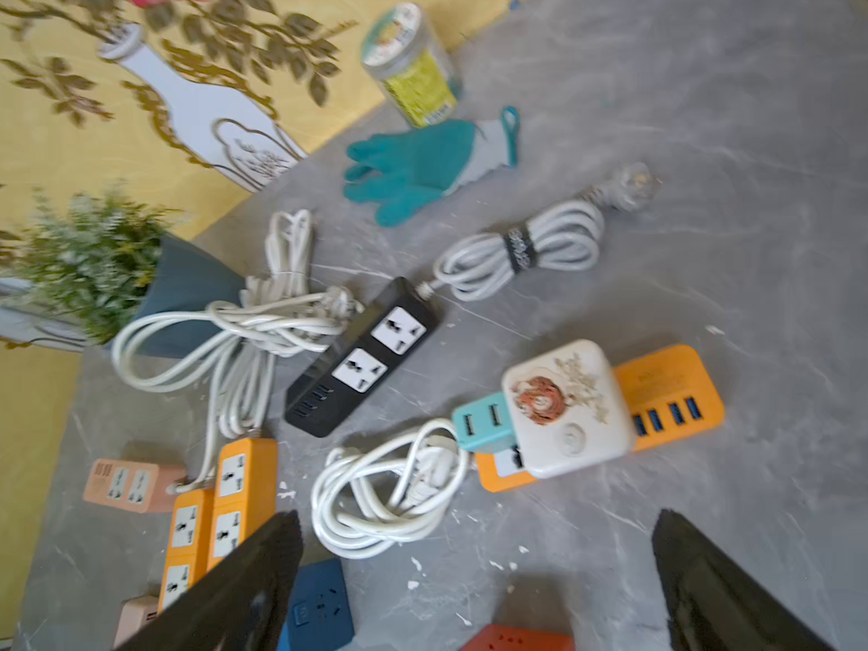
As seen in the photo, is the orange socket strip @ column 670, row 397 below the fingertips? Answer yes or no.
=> No.
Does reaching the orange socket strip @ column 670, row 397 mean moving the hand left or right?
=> From what I can see, right.
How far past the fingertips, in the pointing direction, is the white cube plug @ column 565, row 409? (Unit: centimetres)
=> About 9.8 cm, forward only.
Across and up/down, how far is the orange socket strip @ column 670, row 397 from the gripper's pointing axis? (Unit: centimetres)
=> It's 12.1 cm right and 5.3 cm down.
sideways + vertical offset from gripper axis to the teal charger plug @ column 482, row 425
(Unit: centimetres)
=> You'd move 0.8 cm right and 7.0 cm down.
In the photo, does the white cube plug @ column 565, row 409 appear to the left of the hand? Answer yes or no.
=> No
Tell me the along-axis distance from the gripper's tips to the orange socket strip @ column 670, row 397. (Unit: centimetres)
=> About 12.1 cm, forward only.
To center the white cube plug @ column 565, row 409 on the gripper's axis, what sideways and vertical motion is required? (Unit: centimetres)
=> The gripper should go 5.1 cm right and 4.3 cm down.
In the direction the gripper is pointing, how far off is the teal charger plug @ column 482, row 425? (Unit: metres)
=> I'd say 0.118 m.
